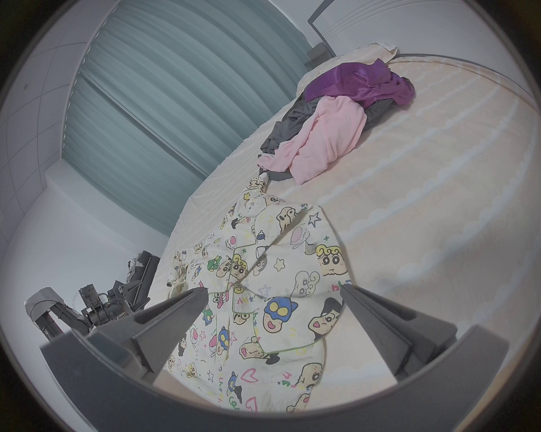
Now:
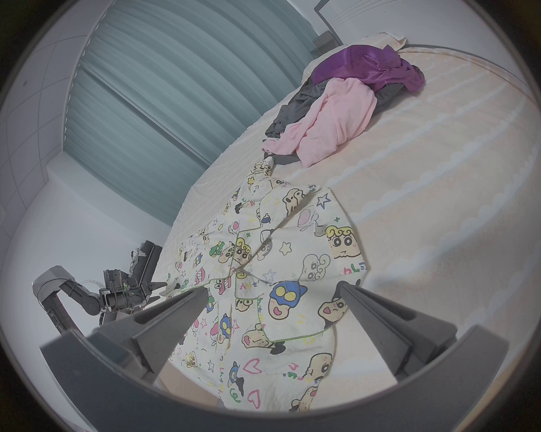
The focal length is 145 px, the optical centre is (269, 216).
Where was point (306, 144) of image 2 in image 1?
[299, 162]
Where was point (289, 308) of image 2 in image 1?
[282, 322]
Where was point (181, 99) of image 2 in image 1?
[178, 111]
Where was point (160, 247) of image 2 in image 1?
[157, 258]
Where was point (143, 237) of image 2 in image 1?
[141, 247]
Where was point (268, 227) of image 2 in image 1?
[263, 243]
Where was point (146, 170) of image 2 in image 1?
[144, 180]
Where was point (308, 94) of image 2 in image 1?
[301, 112]
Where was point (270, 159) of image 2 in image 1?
[265, 175]
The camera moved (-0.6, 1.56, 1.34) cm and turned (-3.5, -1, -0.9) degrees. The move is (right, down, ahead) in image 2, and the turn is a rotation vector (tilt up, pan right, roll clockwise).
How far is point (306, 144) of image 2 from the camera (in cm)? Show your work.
In image 1: (299, 162)
Lens distortion: too large to triangulate
Estimated depth ≈ 26.5 cm
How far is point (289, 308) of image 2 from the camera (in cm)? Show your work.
In image 1: (282, 322)
Lens distortion: too large to triangulate
Estimated depth ≈ 13.8 cm
